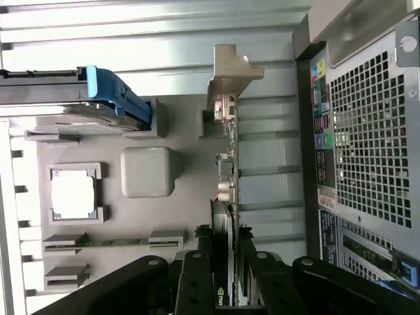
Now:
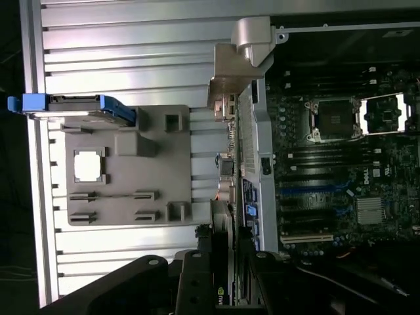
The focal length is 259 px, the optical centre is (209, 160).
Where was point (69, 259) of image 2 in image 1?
out of view
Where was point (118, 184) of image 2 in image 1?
[123, 219]
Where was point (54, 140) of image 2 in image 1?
[21, 152]
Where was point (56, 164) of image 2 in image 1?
[24, 189]
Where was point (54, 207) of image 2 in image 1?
[23, 257]
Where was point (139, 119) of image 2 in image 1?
[157, 118]
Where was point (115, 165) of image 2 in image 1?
[117, 189]
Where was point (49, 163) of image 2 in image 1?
[13, 188]
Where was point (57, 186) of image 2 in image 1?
[27, 223]
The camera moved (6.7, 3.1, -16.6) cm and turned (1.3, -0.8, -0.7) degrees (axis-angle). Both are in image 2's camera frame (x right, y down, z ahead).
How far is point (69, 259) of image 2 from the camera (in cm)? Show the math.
Same point in image 1: out of view, so can't triangulate
Depth ≈ 46.4 cm
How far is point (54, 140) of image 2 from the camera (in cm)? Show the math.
Same point in image 1: (21, 152)
Lens distortion: small
Corrected for the turn = (21, 152) rotated by (-1.3, 0.8, 0.7) degrees = (27, 156)
Disparity in x = 27 − 54 = -27 px
Pixels from centre = 27 − 209 = -182 px
Depth = (focal length × move right − pixels from centre × move ahead) / disparity = (259 × 6.7 − (-182) × (-16.6)) / (-27) = (1735.3 − 3021.2) / (-27) = -1285.9 / (-27) = 47.6 cm
